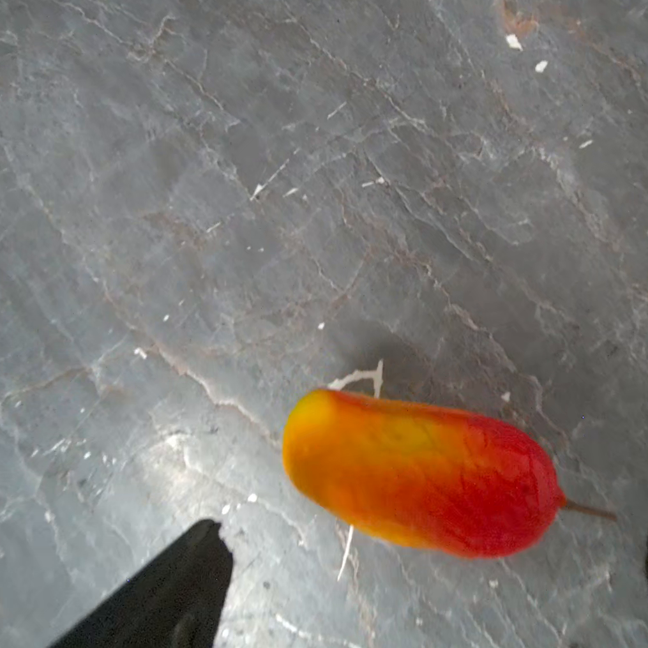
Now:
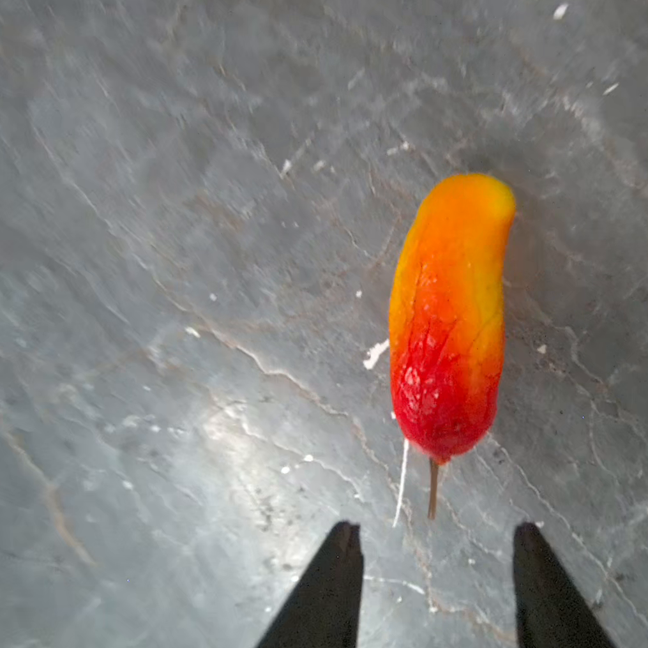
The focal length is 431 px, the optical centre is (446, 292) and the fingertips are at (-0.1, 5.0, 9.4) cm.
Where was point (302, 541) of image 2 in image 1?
[237, 590]
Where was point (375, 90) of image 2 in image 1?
[354, 123]
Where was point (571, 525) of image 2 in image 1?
[526, 587]
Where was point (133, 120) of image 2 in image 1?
[101, 129]
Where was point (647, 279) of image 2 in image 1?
[613, 333]
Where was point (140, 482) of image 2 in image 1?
[63, 514]
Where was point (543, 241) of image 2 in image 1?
[513, 287]
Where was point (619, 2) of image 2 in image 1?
[597, 63]
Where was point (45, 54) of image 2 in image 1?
[16, 54]
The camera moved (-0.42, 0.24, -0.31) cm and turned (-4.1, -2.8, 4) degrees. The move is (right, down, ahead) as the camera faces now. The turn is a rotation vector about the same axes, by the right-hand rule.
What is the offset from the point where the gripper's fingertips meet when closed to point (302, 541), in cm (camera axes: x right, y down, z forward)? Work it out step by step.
Match in image 1: (237, 590)
Lens distortion: small, but non-square pixels can throw off triangulation
Depth ≈ 15.7 cm
Right of the camera ≈ -5.2 cm
Down from the camera ≈ 8.5 cm
Offset = (right, down, depth) - fingertips = (-5.2, 8.5, 15.7) - (-0.1, 5.0, 9.4) = (-5.1, 3.5, 6.3) cm
Between the fingers? no
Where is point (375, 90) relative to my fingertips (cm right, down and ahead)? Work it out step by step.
Match in image 1: (354, 123)
Lens distortion: small, but non-square pixels can throw off triangulation
Depth ≈ 16.1 cm
Right of the camera ≈ -2.7 cm
Down from the camera ≈ -7.1 cm
Offset = (right, down, depth) - fingertips = (-2.7, -7.1, 16.1) - (-0.1, 5.0, 9.4) = (-2.6, -12.1, 6.7) cm
Between the fingers? no
